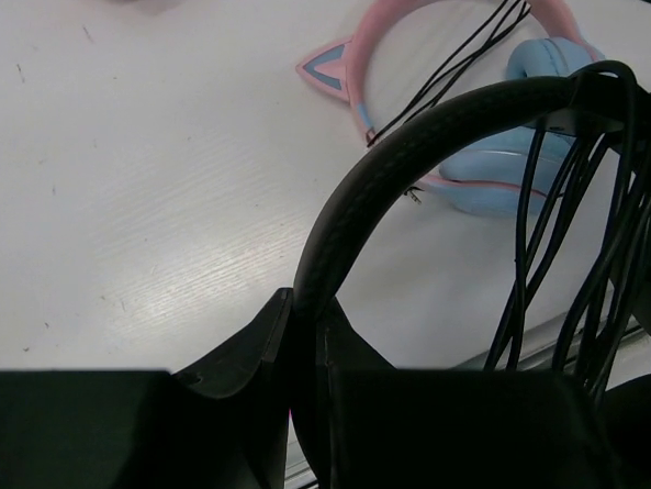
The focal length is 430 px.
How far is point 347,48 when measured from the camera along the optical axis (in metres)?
0.338

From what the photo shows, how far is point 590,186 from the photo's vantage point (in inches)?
14.06

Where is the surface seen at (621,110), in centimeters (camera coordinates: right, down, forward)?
(8.3, -3.7, 12.0)

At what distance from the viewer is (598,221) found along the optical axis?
35.6cm

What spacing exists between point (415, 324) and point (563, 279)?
5.08 inches

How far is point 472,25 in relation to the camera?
360 mm

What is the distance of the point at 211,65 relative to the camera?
0.359 m

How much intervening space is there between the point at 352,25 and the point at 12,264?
0.344 meters

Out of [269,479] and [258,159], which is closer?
[269,479]

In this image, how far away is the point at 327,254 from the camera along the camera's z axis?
0.110 metres

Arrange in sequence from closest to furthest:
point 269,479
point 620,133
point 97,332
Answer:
point 269,479 → point 620,133 → point 97,332

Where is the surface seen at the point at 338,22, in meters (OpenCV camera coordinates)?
(0.011, -0.185, 0.362)

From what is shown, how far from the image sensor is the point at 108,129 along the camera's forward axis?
0.356 m

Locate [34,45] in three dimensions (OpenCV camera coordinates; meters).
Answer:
(-0.243, -0.166, 0.358)

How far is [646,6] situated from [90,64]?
469 mm

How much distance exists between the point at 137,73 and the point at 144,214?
11.9 centimetres

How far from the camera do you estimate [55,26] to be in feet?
1.178

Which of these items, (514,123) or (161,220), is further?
(161,220)

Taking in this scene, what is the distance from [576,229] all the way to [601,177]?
0.048 metres

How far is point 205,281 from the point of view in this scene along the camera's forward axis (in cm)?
35.1

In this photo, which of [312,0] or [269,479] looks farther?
[312,0]

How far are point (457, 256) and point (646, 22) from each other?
0.255 meters

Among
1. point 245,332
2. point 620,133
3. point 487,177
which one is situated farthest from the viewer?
point 487,177
